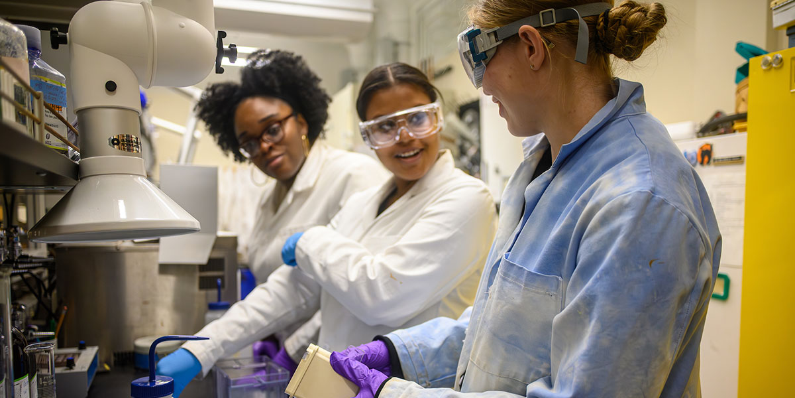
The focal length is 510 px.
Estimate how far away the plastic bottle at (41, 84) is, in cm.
79.7
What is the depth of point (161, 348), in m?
1.68
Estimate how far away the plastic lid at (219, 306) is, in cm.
194.7
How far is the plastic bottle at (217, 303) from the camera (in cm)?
194.7
